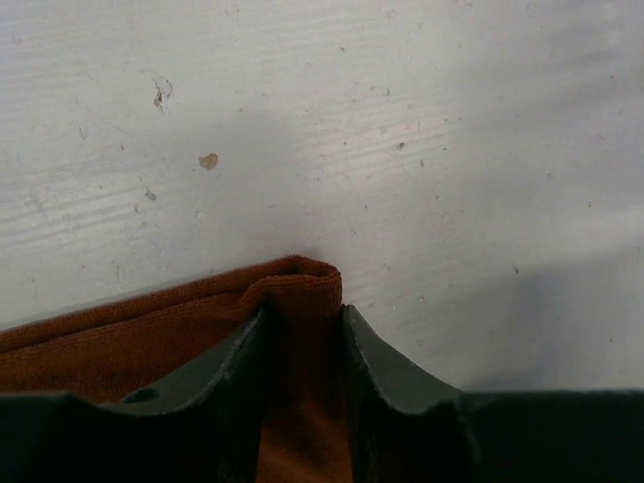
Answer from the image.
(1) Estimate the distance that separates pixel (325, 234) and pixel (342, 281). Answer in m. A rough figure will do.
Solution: 0.02 m
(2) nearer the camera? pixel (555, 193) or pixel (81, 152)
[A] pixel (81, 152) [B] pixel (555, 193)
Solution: A
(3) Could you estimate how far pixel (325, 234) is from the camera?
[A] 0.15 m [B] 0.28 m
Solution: A
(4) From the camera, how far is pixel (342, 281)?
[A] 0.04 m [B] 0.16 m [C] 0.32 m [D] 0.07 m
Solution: B
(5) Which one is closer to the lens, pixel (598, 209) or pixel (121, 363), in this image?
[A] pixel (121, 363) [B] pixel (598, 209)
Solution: A
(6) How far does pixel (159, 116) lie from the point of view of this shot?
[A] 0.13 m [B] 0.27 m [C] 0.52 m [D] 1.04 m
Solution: A
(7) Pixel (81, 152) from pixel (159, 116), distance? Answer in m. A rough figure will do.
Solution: 0.03 m
